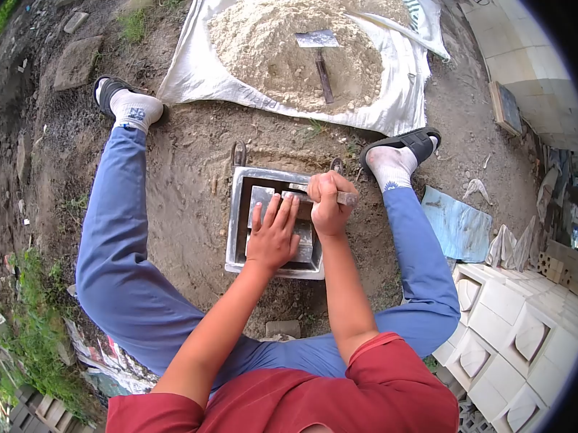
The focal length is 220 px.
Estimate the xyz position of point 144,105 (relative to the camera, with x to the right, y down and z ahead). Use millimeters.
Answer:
(-354, -290, 422)

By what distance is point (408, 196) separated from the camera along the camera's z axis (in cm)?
52.3

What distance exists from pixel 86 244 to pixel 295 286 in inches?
22.44

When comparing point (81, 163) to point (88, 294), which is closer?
point (88, 294)

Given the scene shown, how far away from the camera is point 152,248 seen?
58.7 cm

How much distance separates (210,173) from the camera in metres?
0.574

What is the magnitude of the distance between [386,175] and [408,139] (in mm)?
152

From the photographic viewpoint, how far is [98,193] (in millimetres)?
305

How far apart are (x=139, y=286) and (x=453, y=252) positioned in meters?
1.008

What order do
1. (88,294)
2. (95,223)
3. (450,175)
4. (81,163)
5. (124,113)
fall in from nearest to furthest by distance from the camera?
(88,294) → (95,223) → (124,113) → (81,163) → (450,175)

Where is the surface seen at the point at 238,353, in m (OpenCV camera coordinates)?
(-0.098, 0.286, 0.390)

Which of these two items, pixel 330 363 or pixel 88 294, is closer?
pixel 88 294

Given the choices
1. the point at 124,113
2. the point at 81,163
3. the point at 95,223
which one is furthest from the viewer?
the point at 81,163

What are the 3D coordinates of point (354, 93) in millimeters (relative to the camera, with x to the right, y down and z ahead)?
(199, -358, 559)

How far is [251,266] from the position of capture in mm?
455

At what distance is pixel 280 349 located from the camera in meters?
0.449

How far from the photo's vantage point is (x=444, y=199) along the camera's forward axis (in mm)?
706

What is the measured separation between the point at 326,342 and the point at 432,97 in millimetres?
910

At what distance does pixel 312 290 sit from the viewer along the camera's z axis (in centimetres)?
68.1

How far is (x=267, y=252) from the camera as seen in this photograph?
1.498ft

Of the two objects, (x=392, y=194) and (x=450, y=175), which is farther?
(x=450, y=175)

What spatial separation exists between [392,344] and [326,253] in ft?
0.662

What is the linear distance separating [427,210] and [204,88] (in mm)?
827
